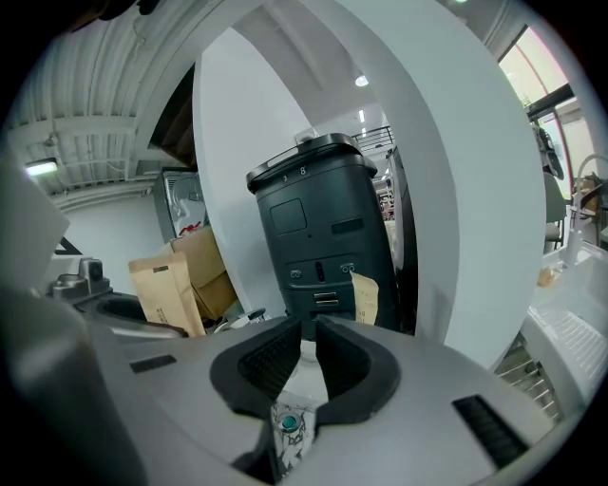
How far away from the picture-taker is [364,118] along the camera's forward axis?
13.036 feet

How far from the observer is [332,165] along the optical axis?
0.469 meters

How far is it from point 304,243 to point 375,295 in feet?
1.413

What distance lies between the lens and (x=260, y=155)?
3.192 ft

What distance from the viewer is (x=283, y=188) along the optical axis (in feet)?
1.798

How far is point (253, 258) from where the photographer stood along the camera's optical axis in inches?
31.20

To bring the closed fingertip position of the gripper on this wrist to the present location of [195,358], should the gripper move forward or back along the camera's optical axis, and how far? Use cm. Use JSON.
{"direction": "back", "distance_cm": 7.0}

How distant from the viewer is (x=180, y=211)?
3.619 ft

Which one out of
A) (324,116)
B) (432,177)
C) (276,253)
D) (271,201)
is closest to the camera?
(432,177)

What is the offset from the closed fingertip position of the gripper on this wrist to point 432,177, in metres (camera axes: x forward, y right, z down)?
(0.066, 0.209, -0.160)

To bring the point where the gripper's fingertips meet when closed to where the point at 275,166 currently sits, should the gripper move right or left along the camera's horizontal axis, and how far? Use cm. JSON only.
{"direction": "left", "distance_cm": 10.3}

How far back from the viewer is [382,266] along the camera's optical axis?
51.9cm

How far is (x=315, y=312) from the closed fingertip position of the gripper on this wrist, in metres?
0.603

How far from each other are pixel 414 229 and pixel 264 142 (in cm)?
125.5

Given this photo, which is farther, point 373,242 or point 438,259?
point 373,242

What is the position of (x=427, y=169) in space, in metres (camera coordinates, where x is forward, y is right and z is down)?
(0.182, 0.204, -0.127)

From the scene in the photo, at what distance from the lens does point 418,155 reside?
0.641 ft

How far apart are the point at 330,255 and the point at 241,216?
1.770ft

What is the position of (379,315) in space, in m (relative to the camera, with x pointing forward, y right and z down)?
(0.545, 0.319, 0.309)

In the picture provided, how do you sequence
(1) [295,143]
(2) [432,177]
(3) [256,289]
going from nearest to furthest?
(2) [432,177] < (3) [256,289] < (1) [295,143]

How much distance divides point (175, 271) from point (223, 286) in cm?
74.7

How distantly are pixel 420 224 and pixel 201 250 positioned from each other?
2.866ft

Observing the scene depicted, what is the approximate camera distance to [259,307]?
770 millimetres

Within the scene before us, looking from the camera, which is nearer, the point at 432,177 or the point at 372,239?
the point at 432,177

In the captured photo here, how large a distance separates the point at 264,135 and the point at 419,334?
163.1 centimetres

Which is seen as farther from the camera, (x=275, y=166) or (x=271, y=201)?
(x=271, y=201)

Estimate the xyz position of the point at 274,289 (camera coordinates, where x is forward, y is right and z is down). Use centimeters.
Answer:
(90.0, -20.7, 29.1)
